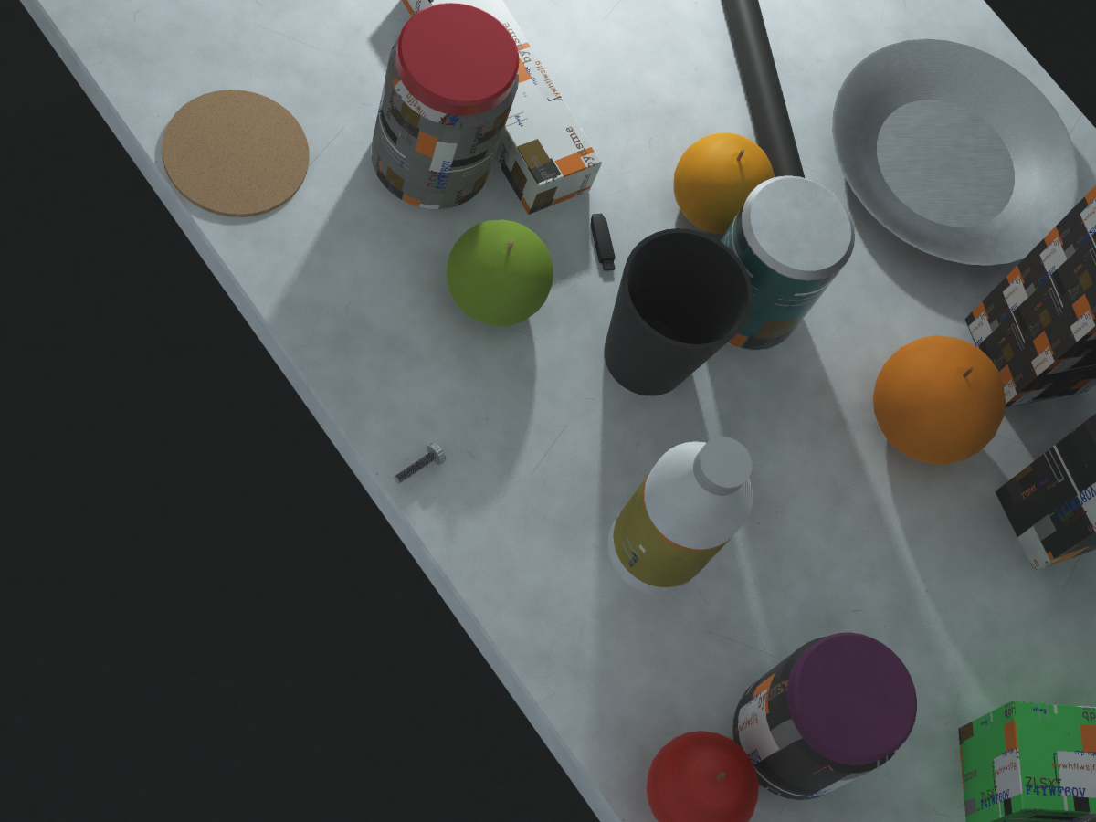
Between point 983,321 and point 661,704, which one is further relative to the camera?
point 983,321

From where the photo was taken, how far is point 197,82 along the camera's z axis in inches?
43.48

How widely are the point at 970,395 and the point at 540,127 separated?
1.085 feet

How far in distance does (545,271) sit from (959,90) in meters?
0.389

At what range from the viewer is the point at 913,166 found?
3.924ft

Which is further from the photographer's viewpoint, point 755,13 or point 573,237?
point 755,13

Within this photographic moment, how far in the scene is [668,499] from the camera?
0.931 metres

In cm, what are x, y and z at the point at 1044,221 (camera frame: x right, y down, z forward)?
(35.6, -13.6, 118.5)

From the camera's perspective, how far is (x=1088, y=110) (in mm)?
2241

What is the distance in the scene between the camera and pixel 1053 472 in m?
1.041

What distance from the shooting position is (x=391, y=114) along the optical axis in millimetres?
1031

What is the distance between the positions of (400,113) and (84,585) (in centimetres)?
86.7

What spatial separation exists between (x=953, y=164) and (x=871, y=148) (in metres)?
0.064

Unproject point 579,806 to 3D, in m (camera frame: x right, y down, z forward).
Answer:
(0.033, 0.412, 1.721)

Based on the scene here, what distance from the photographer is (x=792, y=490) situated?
1076 millimetres

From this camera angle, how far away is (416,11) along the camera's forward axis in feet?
3.772

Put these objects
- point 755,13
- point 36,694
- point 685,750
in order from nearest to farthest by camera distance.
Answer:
1. point 685,750
2. point 755,13
3. point 36,694
